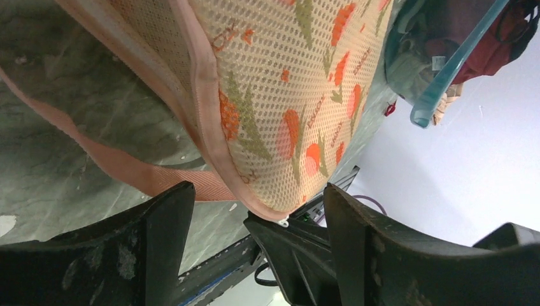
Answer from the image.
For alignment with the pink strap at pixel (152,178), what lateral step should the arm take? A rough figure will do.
left by 0.06 m
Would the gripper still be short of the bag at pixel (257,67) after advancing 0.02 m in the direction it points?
no
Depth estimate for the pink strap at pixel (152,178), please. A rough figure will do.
0.15 m
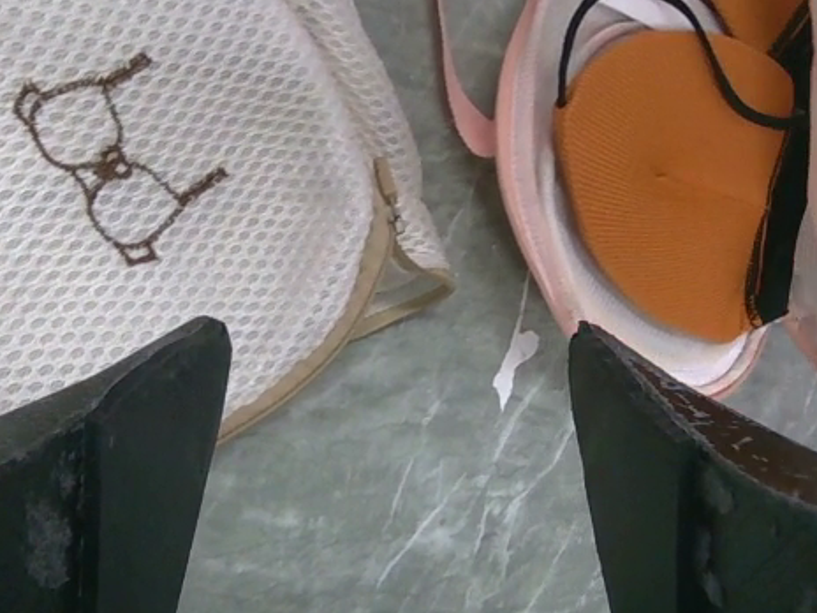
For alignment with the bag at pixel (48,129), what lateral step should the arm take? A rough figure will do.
left by 0.09 m
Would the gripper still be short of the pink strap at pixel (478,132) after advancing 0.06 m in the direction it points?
yes
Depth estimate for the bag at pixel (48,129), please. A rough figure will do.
0.20 m
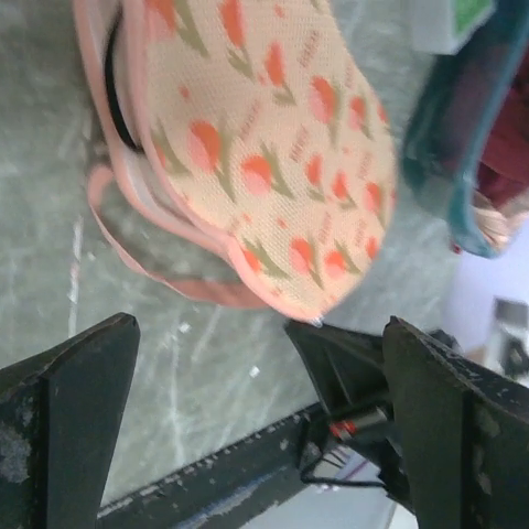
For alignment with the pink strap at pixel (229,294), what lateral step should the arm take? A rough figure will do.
left by 0.03 m
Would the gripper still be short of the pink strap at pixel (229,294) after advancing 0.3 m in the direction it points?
no
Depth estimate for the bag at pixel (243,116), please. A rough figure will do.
0.24 m
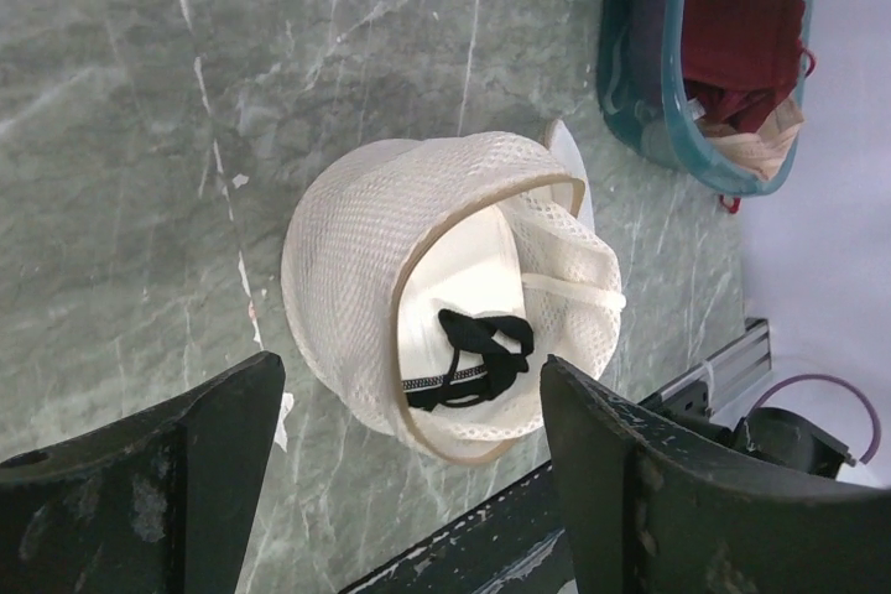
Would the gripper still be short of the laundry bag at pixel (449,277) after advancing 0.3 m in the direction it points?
no
